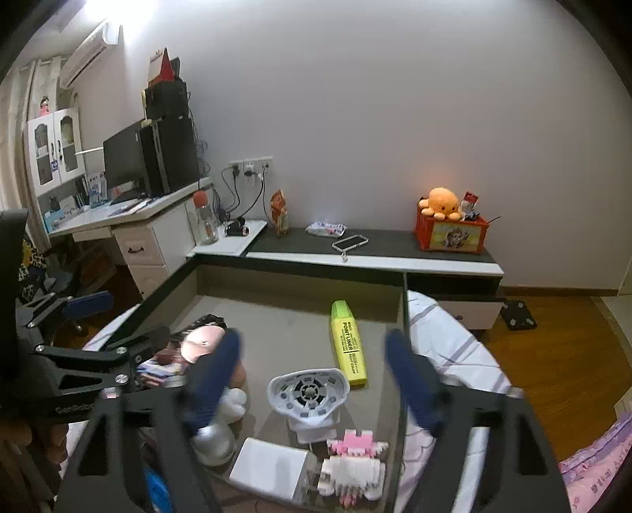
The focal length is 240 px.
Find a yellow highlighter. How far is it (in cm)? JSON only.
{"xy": [345, 334], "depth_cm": 23.4}
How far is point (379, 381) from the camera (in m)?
0.20
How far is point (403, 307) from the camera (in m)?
0.22
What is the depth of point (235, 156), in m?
1.14
